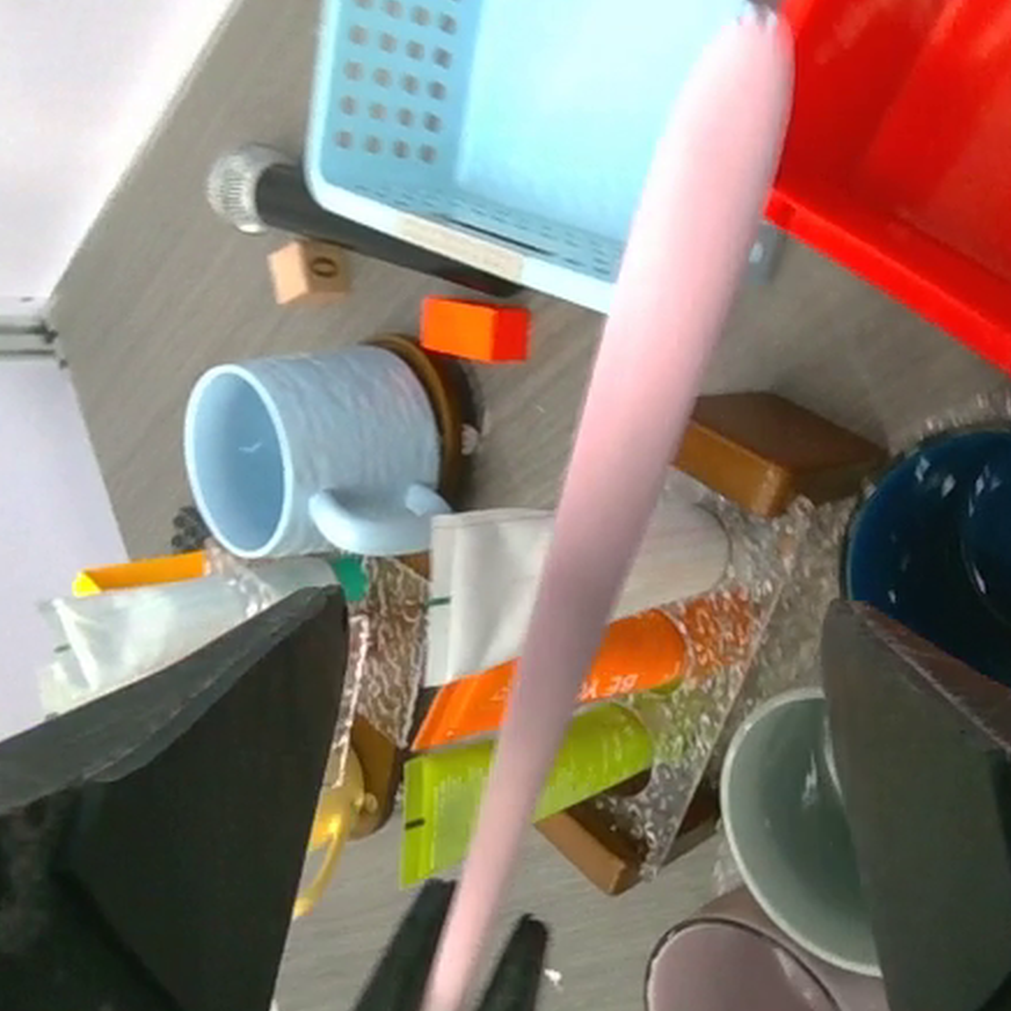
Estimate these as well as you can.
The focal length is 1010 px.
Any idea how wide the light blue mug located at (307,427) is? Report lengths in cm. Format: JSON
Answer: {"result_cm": 12.7}
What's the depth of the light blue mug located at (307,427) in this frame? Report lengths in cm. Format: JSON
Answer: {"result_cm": 44.5}
